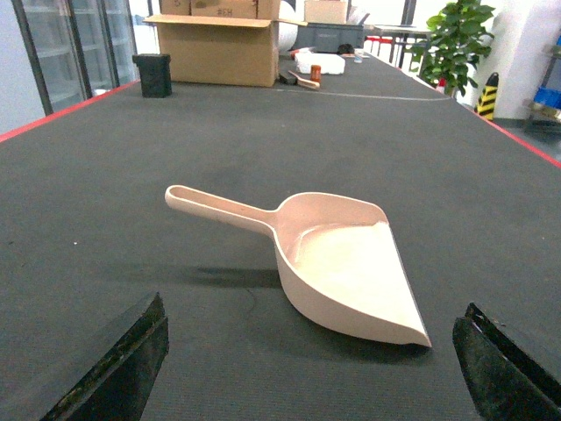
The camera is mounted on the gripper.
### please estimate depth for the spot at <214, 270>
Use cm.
42.6

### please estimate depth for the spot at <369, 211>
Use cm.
53.5

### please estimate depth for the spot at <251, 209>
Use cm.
41.1

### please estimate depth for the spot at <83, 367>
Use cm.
7.0

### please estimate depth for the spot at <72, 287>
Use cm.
38.8

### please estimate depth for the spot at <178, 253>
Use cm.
45.3

